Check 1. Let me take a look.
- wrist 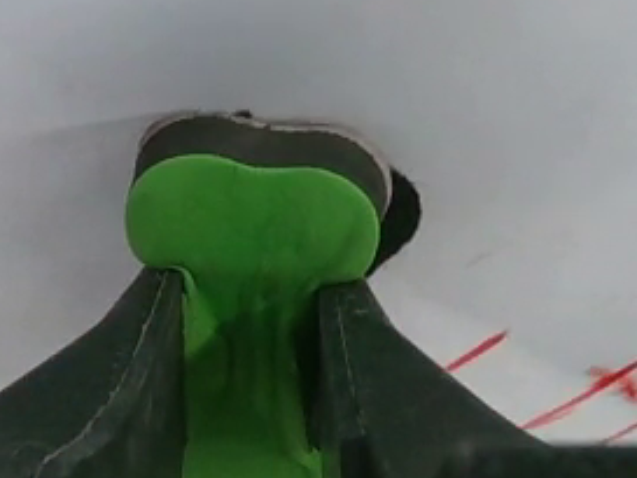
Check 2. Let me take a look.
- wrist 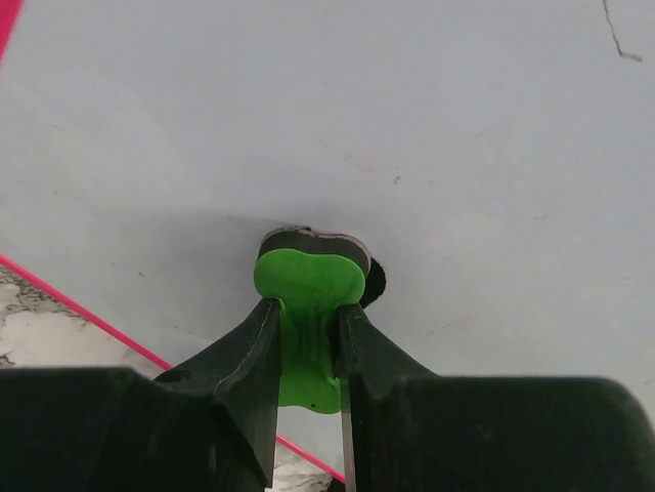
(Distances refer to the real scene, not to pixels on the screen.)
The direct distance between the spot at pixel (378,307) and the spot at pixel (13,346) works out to 0.18 m.
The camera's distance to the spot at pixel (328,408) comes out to 0.15 m.
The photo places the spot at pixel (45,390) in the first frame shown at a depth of 0.09 m.
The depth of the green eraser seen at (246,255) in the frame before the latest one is 0.13 m.
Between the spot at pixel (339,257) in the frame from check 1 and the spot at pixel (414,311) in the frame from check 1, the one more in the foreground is the spot at pixel (339,257) in the frame from check 1.
